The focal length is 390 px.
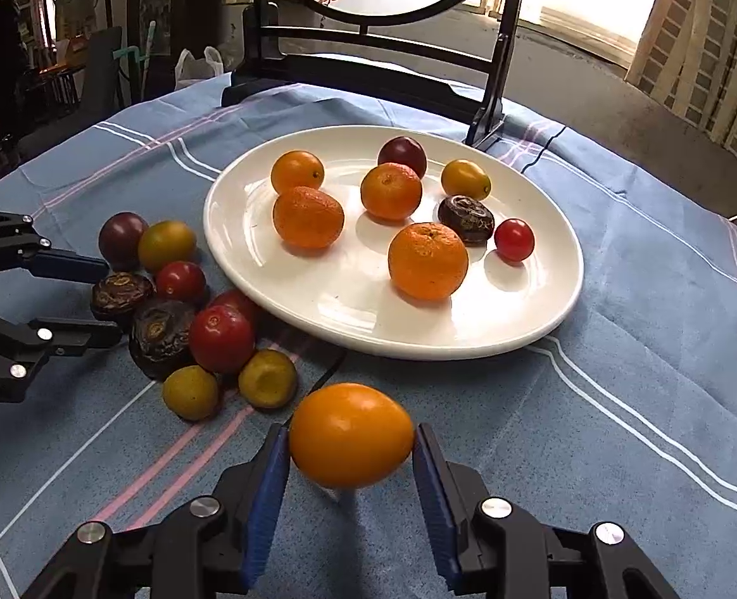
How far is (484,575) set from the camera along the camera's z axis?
0.194 feet

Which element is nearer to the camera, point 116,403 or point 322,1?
point 116,403

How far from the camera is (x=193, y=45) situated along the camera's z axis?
4.100ft

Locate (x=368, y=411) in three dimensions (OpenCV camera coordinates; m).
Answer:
(0.000, 0.033, 0.111)

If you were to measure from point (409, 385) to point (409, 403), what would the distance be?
10 mm

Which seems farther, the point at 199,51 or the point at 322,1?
the point at 199,51

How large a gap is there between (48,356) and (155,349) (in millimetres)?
60

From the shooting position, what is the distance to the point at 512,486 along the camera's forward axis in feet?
0.519

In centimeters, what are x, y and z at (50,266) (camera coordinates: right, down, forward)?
(-19.0, -2.5, 17.7)

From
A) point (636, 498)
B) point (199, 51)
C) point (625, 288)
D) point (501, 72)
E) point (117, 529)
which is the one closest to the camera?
point (117, 529)

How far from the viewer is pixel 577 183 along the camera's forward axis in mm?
398

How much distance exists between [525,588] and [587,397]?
181 mm

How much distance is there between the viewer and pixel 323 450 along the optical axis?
10.6 cm

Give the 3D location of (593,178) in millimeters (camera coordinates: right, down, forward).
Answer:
(286, -160, 421)

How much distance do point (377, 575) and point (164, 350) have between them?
14.2 centimetres

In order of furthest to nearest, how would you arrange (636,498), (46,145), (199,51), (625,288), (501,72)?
(46,145) > (199,51) > (501,72) > (625,288) > (636,498)

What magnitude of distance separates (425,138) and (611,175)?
0.963 ft

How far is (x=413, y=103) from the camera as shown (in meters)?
0.427

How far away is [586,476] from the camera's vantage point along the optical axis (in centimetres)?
16.3

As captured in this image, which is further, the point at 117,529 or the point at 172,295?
the point at 172,295

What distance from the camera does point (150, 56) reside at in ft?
4.276

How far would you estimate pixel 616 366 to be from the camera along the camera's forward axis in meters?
0.217

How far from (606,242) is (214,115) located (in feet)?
1.532
